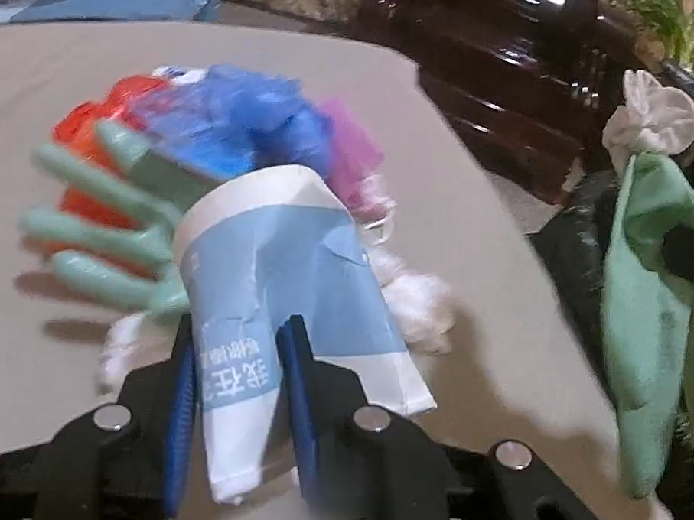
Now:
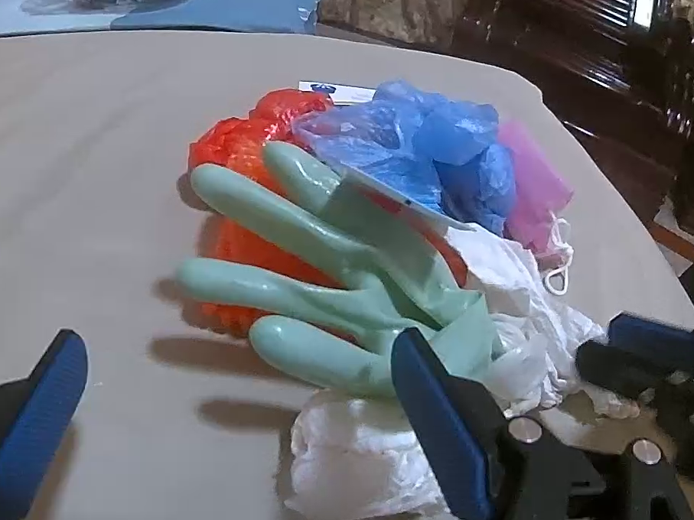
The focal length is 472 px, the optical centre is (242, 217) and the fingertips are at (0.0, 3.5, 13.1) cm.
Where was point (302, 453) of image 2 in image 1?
[107, 351]
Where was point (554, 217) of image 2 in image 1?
[369, 175]
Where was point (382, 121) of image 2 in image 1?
[205, 97]
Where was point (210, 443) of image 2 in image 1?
[50, 352]
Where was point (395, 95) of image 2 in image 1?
[221, 75]
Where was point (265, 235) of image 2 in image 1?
[87, 194]
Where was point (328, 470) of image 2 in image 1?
[123, 362]
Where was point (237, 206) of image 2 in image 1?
[61, 171]
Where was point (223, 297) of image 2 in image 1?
[44, 240]
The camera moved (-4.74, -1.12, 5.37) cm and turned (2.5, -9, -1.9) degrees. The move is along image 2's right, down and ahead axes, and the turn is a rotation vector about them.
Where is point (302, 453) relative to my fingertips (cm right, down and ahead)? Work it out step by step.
Same point in image 1: (107, 351)
Lens distortion: too large to triangulate
Depth by eye ~ 13.4 cm
Right of the camera ~ 1.9 cm
Down from the camera ~ 7.4 cm
Offset = (right, down, depth) - fingertips = (1.9, 7.4, 13.4) - (0.0, 3.5, 13.1) = (1.9, 3.9, 0.3) cm
Would the fingertips close on that exact spot? no
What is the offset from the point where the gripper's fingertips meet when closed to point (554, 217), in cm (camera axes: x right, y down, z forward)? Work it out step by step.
Same point in image 1: (369, 175)
Lens distortion: too large to triangulate
Depth by eye ~ 21.8 cm
Right of the camera ~ 17.1 cm
Down from the camera ~ 0.0 cm
Offset = (right, down, depth) - fingertips = (17.1, 0.0, 21.8) - (0.0, 3.5, 13.1) = (17.1, -3.5, 8.7) cm
Would the fingertips close on that exact spot? no
